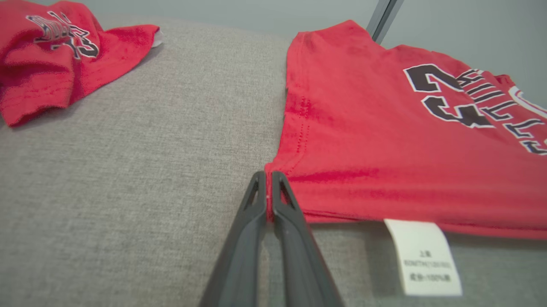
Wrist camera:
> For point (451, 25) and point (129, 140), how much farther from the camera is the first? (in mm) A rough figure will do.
428mm.
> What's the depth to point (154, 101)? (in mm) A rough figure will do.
149mm.
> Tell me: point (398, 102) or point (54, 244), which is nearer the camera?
Point (54, 244).
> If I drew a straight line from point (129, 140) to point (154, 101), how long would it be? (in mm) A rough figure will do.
39mm.
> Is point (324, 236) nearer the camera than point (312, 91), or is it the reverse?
Point (324, 236).
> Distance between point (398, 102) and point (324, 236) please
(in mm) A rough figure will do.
166mm.
